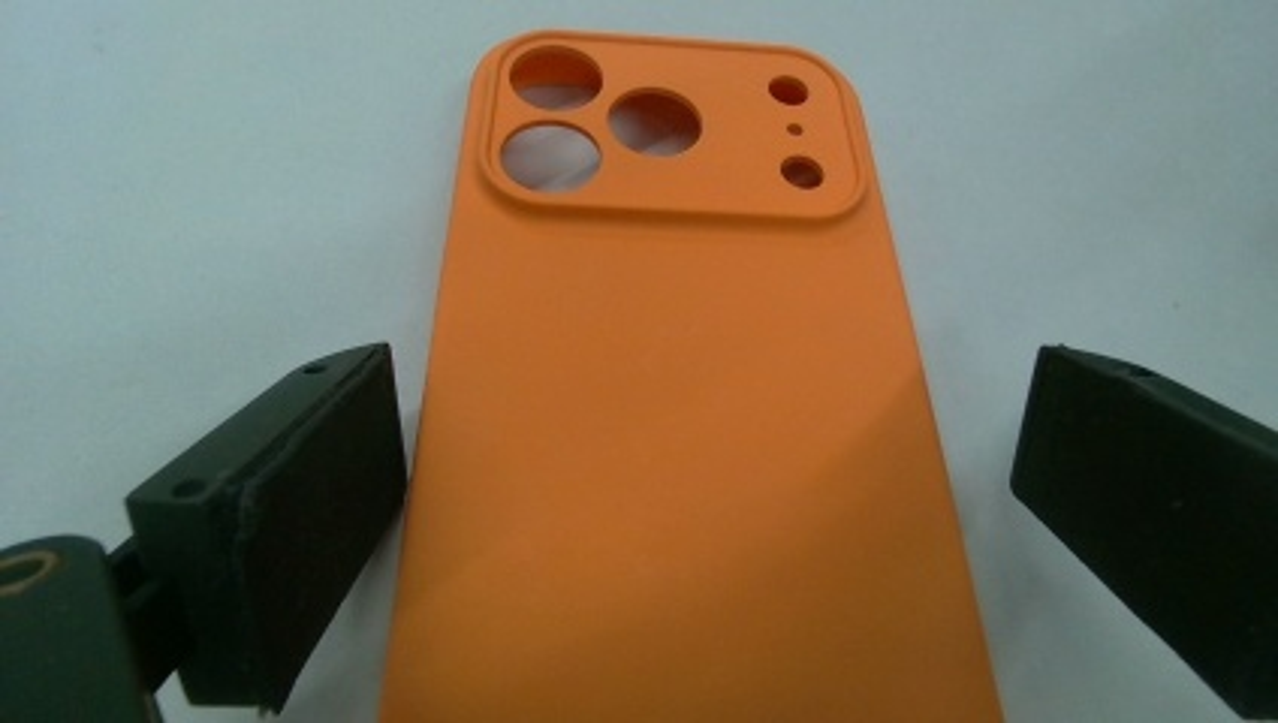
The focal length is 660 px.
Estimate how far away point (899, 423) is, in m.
0.096
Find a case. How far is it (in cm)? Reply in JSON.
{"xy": [679, 453], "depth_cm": 9.1}
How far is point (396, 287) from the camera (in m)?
0.112
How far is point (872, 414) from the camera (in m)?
0.097
